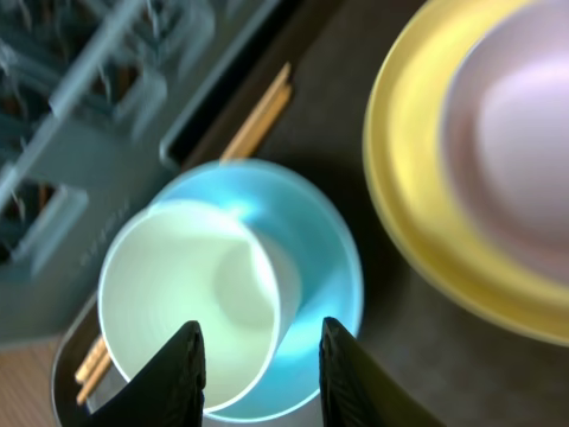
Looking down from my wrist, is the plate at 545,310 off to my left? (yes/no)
no
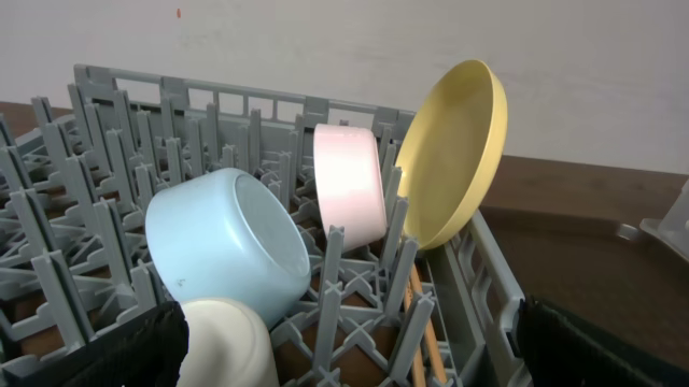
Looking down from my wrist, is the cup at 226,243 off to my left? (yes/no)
yes
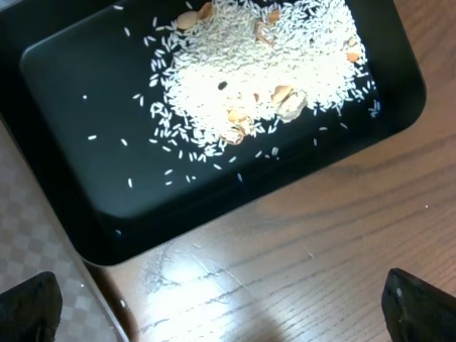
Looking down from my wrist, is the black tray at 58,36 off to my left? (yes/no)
yes
